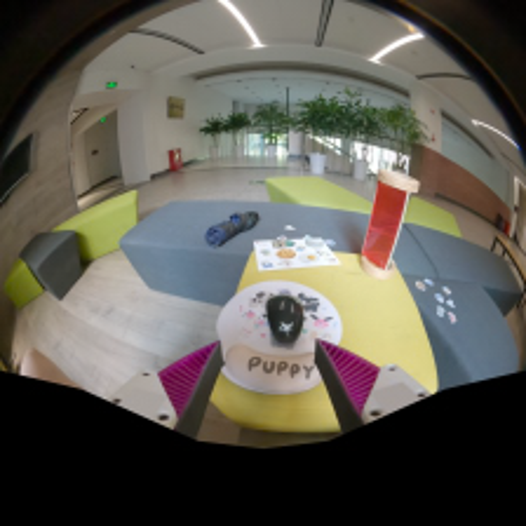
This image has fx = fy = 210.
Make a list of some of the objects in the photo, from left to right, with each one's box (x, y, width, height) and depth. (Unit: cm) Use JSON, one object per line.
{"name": "red fire extinguisher box", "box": [169, 148, 14, 23], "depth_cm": 447.0}
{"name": "green potted plant", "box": [200, 115, 25, 45], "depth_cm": 520.1}
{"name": "blue folded umbrella", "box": [204, 211, 54, 36], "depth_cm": 65.3}
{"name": "green potted plant", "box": [223, 113, 28, 44], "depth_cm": 512.8}
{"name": "green potted plant", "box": [251, 103, 38, 54], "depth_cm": 498.5}
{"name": "black computer mouse", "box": [265, 296, 38, 49], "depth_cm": 31.8}
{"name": "lime green bench", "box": [265, 176, 198, 61], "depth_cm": 119.3}
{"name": "red cylindrical lamp", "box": [362, 169, 58, 110], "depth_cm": 35.3}
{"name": "green potted plant", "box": [380, 103, 50, 71], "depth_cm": 268.8}

